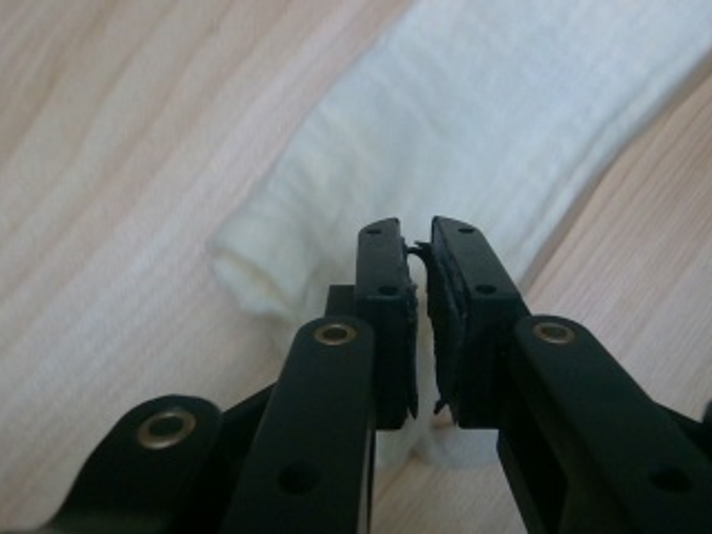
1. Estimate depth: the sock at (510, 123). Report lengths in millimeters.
140 millimeters
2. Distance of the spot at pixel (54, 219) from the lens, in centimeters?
13.6 centimeters
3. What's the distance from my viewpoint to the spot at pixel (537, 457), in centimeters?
6.8 centimeters
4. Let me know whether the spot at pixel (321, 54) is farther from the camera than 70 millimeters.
Yes
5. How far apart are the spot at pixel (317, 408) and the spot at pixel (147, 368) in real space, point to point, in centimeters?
8.2 centimeters
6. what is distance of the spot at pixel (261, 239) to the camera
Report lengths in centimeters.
13.4 centimeters
